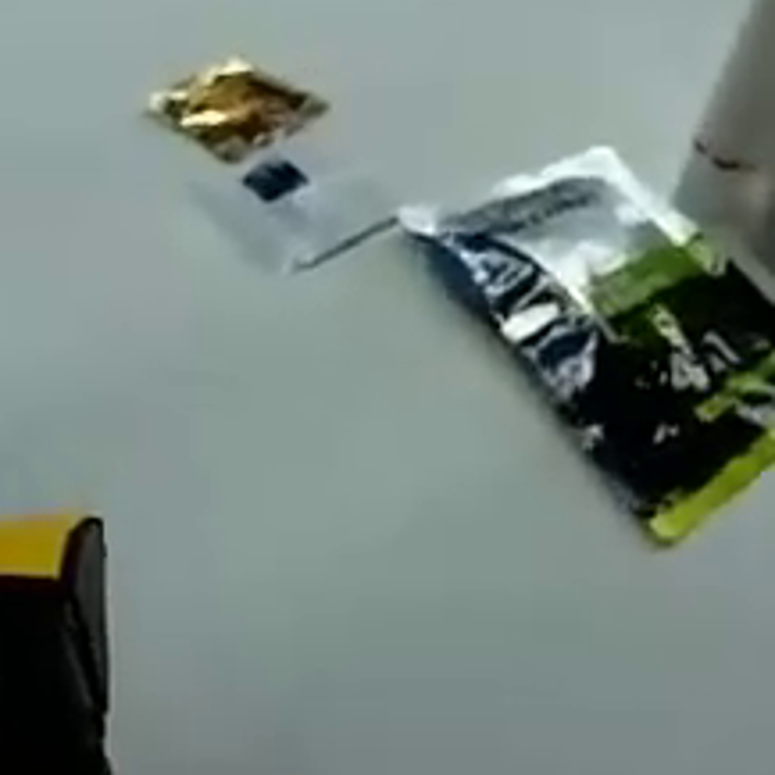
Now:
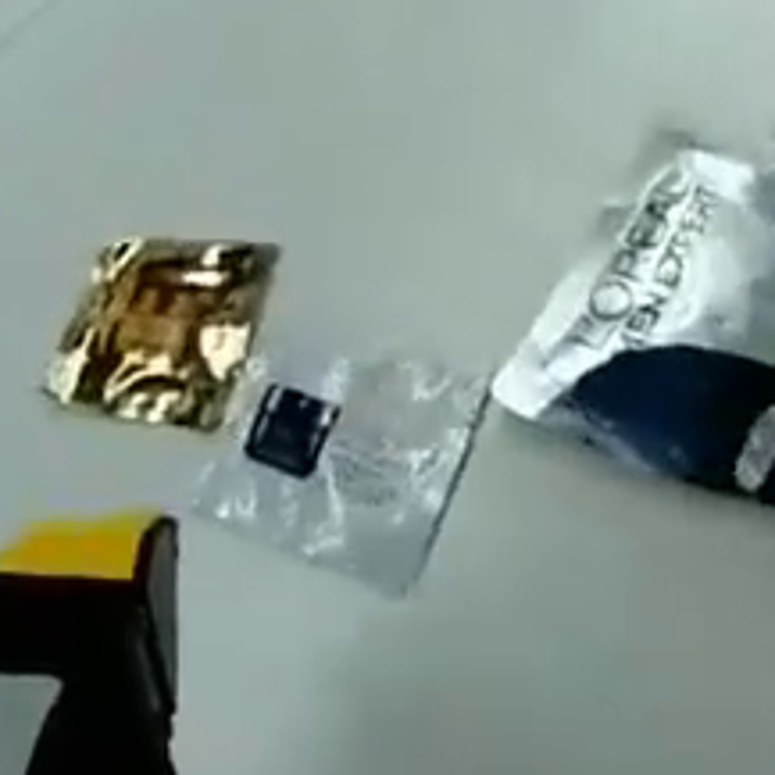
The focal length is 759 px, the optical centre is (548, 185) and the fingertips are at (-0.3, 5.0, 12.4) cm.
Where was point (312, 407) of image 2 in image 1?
[296, 176]
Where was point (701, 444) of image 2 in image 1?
[496, 297]
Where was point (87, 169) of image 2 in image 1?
[239, 18]
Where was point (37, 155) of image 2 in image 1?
out of view
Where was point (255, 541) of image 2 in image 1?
[211, 213]
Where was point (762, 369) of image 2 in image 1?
[558, 285]
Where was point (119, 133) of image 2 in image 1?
[271, 11]
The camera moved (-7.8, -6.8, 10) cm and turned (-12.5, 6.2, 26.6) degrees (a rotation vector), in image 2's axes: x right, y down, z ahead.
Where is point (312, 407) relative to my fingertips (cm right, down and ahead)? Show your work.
Same point in image 1: (296, 176)
Lens distortion: large, but it mostly cancels out here
With the camera's turn undone = (296, 176) rotated by (12.5, -6.2, -26.6) degrees = (186, 151)
Disparity in y = 151 − 407 = -256 px
Pixels from centre = 151 − 185 = -34 px
Depth = (focal length × move down − pixels from centre × move ahead) / disparity = (759 × (-6.8) − (-34) × 10) / (-256) = (-5161.2 − (-340)) / (-256) = -4821.2 / (-256) = 18.8 cm
Right of the camera ≈ -6.3 cm
Down from the camera ≈ 5.9 cm
Offset = (right, down, depth) − fingertips = (-6.3, 5.9, 18.8) − (-0.3, 5.0, 12.4) = (-6.0, 0.9, 6.4) cm
Is that point where the fingertips would close? no
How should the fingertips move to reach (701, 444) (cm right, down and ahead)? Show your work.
Same point in image 1: (496, 297)
Lens distortion: large, but it mostly cancels out here
With the camera's turn undone = (496, 297) rotated by (12.5, -6.2, -26.6) degrees = (434, 167)
Disparity in y = 167 − 444 = -277 px
Pixels from centre = 167 − 185 = -18 px
Depth = (focal length × move down − pixels from centre × move ahead) / disparity = (759 × (-6.8) − (-18) × 10) / (-277) = (-5161.2 − (-180)) / (-277) = -4981.2 / (-277) = 18.0 cm
Right of the camera ≈ 3.8 cm
Down from the camera ≈ 6.5 cm
Offset = (right, down, depth) − fingertips = (3.8, 6.5, 18.0) − (-0.3, 5.0, 12.4) = (4.1, 1.5, 5.6) cm
Is that point where the fingertips would close? no
